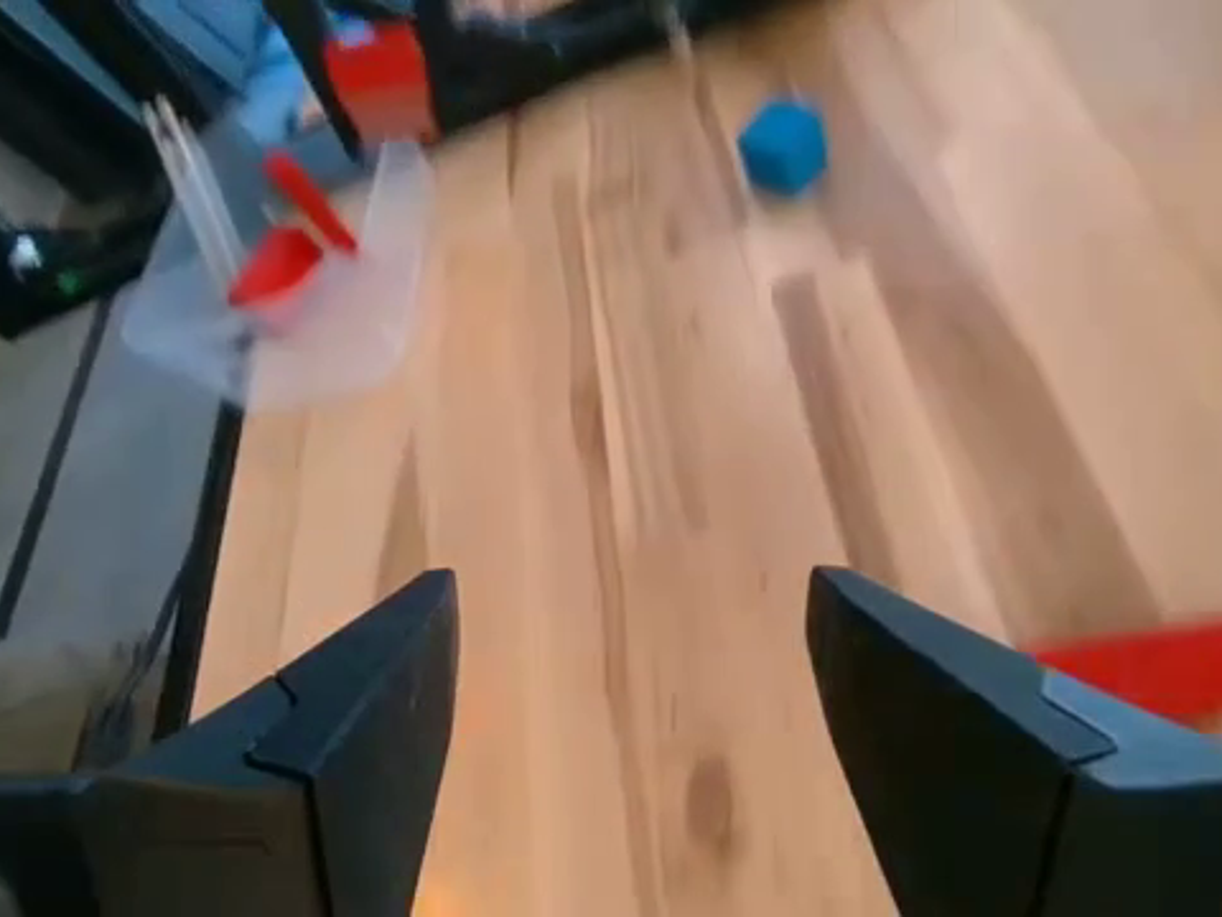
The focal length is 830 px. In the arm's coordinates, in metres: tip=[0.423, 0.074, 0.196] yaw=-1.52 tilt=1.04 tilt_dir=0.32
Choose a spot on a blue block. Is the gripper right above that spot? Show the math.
Blue block: pixel (782, 151)
Going straight down, the gripper lands at: (865, 860)
Error right in the picture ≈ 0.028 m, after correcting for the viewing angle (in raw pixels, the point is left of the landing spot)
Error up in the picture ≈ 0.298 m
Picture right, in the arm's axes = (cos(yaw), sin(yaw)) = (cos(-1.52), sin(-1.52)) = (0.051, -0.999)
Picture up, in the arm's axes = (-sin(yaw), cos(yaw)) = (0.999, 0.051)
Move = error right · picture right + error up · picture up = 0.028 · (0.051, -0.999) + 0.298 · (0.999, 0.051) = (0.299, -0.013) m
New position = tip + move = (0.423, 0.074) + (0.299, -0.013) = (0.722, 0.061) m
Distance to move = √(0.299² + (-0.013)²) = 0.299 m
Lined up (within 0.02 m)? 0.299 ≥ 0.02, so no
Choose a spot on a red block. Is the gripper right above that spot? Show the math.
Red block: pixel (1195, 673)
Going straight down, the gripper lands at: (865, 860)
Error right in the picture ≈ 0.102 m
Error up in the picture ≈ 0.040 m
Picture right, in the arm's axes = (cos(yaw), sin(yaw)) = (cos(-1.52), sin(-1.52)) = (0.051, -0.999)
Picture up, in the arm's axes = (-sin(yaw), cos(yaw)) = (0.999, 0.051)
Move = error right · picture right + error up · picture up = 0.102 · (0.051, -0.999) + 0.040 · (0.999, 0.051) = (0.045, -0.100) m
New position = tip + move = (0.423, 0.074) + (0.045, -0.100) = (0.468, -0.026) m
Distance to move = √(0.045² + (-0.100)²) = 0.110 m
Lined up (within 0.02 m)? 0.110 ≥ 0.02, so no
